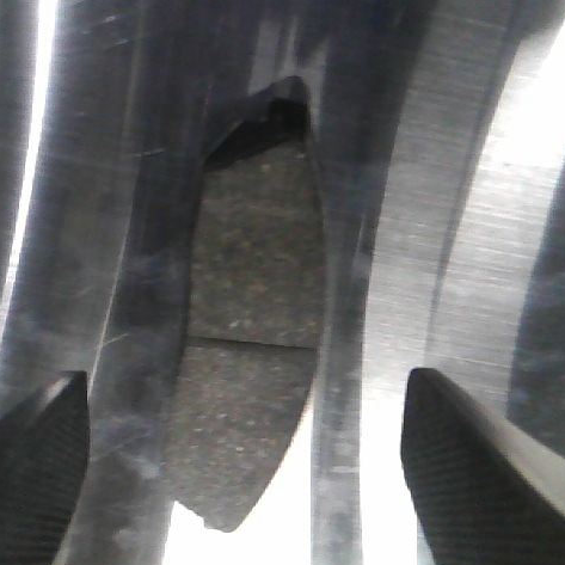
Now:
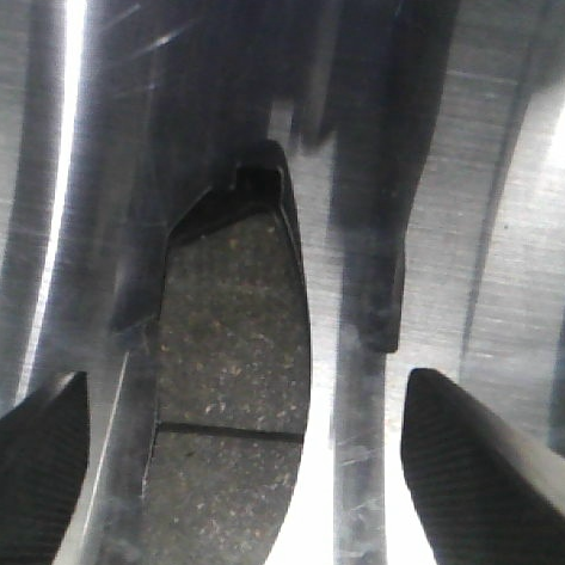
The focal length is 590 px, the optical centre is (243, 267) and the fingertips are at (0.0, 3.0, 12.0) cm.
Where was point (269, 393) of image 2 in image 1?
[290, 310]
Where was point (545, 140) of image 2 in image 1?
[529, 83]
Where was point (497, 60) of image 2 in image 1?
[487, 7]
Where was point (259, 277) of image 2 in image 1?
[288, 201]
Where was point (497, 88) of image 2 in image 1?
[487, 33]
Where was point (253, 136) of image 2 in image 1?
[282, 72]
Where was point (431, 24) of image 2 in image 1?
out of view
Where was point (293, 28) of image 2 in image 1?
out of view
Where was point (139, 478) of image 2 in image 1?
[160, 397]
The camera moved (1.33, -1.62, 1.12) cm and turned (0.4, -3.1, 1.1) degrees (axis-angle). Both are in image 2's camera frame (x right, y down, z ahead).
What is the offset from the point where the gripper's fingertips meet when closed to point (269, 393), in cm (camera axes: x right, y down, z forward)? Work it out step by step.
In image 1: (290, 310)
Lens distortion: small
Without the rotation = (290, 310) rotated by (-0.4, 3.1, -1.1) degrees = (323, 313)
Parallax in y = 313 - 393 = -80 px
Pixels from centre = 313 - 267 = 46 px
Depth = (focal length * move down - pixels from centre * move ahead) / parallax = (590 * (-1.62) - 46 * 1.12) / (-80) = (-955.8 - 51.52) / (-80) = -1007.32 / (-80) = 12.6 cm
Right of the camera = (x - centre x) * depth / focal length = (269 - 243) * 12.6 / 590 = 0.6 cm
Down from the camera = (y - centre y) * depth / focal length = (393 - 267) * 12.6 / 590 = 2.7 cm
Offset = (right, down, depth) - fingertips = (0.6, 2.7, 12.6) - (0.0, 3.0, 12.0) = (0.6, -0.3, 0.6) cm
Is that point where the fingertips would close? maybe
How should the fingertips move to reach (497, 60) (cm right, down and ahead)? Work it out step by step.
In image 1: (487, 7)
Lens distortion: small
Without the rotation = (487, 7) rotated by (-0.4, 3.1, -1.1) degrees = (519, 1)
Parallax in y = 1 - 60 = -59 px
Pixels from centre = 1 - 267 = -266 px
Depth = (focal length * move down - pixels from centre * move ahead) / parallax = (590 * (-1.62) - (-266) * 1.12) / (-59) = (-955.8 - (-297.92)) / (-59) = -657.88 / (-59) = 11.2 cm
Right of the camera = (x - centre x) * depth / focal length = (497 - 243) * 11.2 / 590 = 4.8 cm
Down from the camera = (y - centre y) * depth / focal length = (60 - 267) * 11.2 / 590 = -3.9 cm
Offset = (right, down, depth) - fingertips = (4.8, -3.9, 11.2) - (0.0, 3.0, 12.0) = (4.8, -6.9, -0.8) cm
Is that point where the fingertips would close? no
